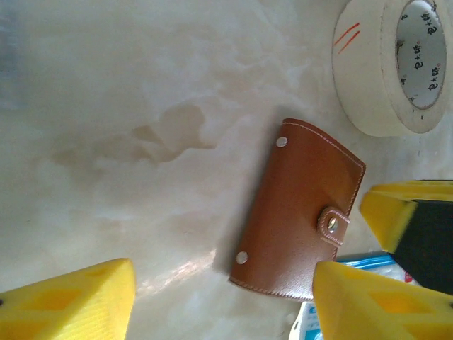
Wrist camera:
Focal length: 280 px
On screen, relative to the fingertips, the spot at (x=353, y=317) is lower.
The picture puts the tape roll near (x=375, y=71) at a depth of 18.2 cm.
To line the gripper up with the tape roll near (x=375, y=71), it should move 10.0 cm right and 5.2 cm up.
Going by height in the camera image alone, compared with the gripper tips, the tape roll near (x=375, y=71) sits higher.
